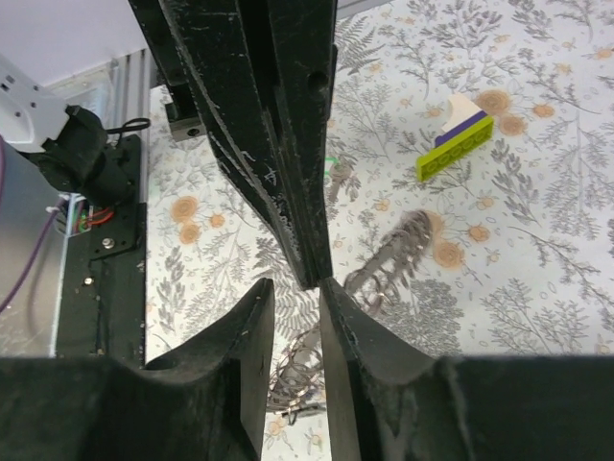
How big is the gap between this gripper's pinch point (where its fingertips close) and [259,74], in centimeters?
7.3

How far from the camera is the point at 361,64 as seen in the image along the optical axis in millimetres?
582

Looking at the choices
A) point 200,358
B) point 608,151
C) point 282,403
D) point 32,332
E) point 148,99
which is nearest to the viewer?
point 200,358

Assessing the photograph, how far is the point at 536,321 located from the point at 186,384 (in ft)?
1.339

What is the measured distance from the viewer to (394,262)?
1.441ft

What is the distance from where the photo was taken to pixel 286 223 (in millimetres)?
158

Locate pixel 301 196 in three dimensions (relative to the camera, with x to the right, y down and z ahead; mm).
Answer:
(-2, -13, 156)

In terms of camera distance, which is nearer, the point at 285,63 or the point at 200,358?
the point at 200,358

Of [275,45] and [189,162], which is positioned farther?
[189,162]

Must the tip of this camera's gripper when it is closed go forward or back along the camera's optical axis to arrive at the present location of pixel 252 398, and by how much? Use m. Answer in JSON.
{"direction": "back", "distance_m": 0.054}

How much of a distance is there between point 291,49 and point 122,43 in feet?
2.404

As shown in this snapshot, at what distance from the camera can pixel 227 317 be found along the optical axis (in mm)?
104

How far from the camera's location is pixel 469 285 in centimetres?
40.9

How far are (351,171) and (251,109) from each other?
1.225ft

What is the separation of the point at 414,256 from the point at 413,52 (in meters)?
0.301

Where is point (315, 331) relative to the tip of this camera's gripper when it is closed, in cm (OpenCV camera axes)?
(1.2, 8.3, 27.4)

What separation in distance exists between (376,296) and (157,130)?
425 millimetres

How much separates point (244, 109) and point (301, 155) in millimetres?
26

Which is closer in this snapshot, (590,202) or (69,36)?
(590,202)

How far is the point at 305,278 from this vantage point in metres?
0.168

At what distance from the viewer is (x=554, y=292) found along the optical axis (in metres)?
0.386

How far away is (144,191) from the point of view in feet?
1.904

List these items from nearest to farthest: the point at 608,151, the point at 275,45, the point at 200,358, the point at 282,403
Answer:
the point at 200,358, the point at 275,45, the point at 282,403, the point at 608,151

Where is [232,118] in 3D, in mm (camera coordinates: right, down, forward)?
(-25, -37, 139)

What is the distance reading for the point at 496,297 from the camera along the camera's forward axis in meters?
0.397

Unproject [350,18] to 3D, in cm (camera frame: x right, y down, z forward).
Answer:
(6.6, -32.1, 63.1)

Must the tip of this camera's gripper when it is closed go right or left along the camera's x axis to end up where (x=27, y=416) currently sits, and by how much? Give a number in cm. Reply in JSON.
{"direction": "left", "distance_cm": 1.7}
